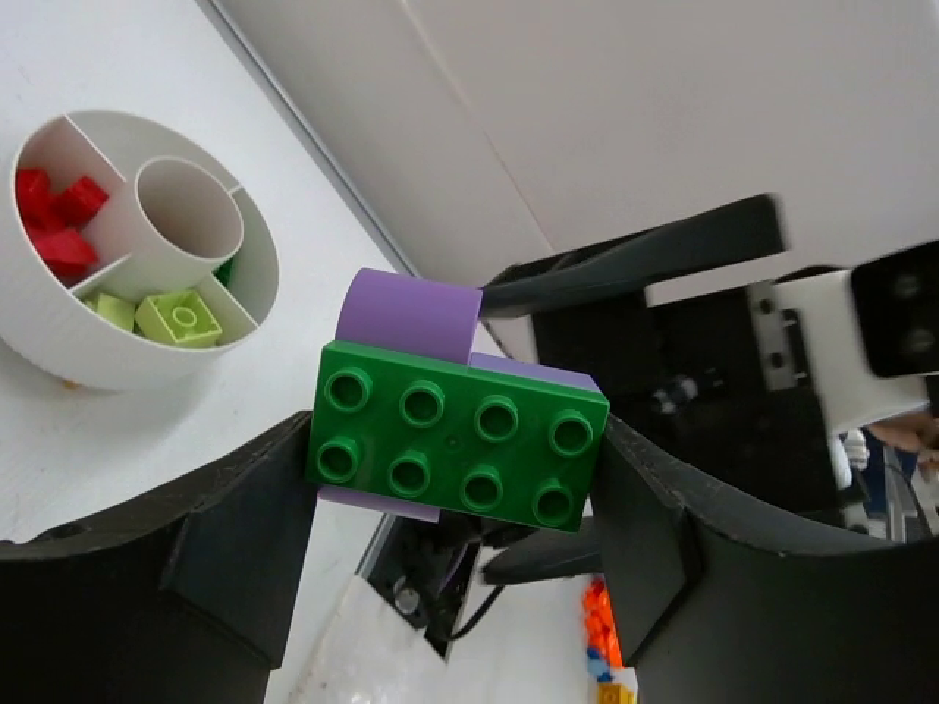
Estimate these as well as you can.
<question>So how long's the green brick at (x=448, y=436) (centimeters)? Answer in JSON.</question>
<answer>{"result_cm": 6.2}</answer>
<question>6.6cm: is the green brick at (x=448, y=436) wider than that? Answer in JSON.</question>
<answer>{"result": false}</answer>
